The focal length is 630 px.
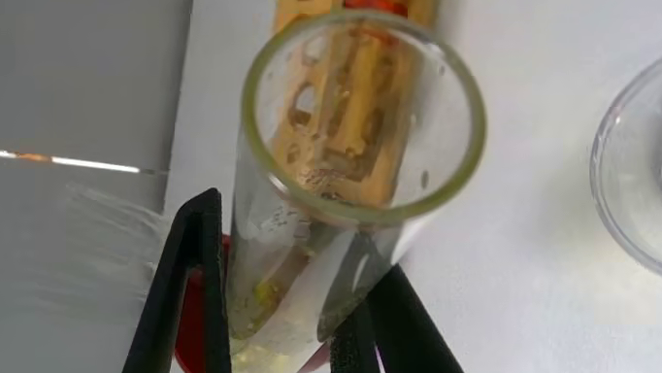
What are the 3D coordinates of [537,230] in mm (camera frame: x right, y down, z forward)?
(95, 22, 316)

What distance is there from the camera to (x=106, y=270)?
46.9 centimetres

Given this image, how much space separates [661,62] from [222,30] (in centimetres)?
28.6

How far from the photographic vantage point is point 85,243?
0.452m

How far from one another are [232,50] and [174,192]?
0.392 feet

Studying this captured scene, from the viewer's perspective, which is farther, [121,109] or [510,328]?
[121,109]

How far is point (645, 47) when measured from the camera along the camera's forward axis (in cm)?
29.8

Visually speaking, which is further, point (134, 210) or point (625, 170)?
point (134, 210)

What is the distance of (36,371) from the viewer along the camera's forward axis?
0.432m

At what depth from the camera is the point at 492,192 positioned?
1.086ft

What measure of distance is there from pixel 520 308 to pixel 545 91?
103 millimetres

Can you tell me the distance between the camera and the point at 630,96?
298 mm

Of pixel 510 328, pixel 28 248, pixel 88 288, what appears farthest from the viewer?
pixel 88 288

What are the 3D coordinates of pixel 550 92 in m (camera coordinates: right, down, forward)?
(0.100, -0.043, 0.319)

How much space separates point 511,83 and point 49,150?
300 millimetres

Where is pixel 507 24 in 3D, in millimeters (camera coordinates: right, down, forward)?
(84, -79, 335)

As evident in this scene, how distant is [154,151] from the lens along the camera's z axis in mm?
492

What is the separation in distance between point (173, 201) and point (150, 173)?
0.030m

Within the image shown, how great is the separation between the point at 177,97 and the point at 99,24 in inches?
3.45

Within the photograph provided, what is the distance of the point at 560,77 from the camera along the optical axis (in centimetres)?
31.7

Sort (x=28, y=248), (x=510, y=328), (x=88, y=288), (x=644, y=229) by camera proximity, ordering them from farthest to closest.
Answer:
(x=88, y=288)
(x=28, y=248)
(x=510, y=328)
(x=644, y=229)

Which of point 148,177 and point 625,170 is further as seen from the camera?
point 148,177

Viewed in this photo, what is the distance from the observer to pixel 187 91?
19.25 inches
